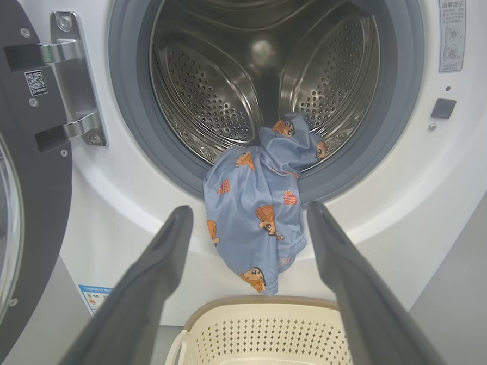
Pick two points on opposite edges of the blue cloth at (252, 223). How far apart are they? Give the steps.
True span ~ 24.4 cm
Endpoints: (241, 278), (272, 128)
Span in pixels = sqrt((272 - 241)**2 + (278 - 128)**2) = 153 px
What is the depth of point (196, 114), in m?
0.680
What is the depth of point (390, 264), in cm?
41.1
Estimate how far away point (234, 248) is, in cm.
36.4
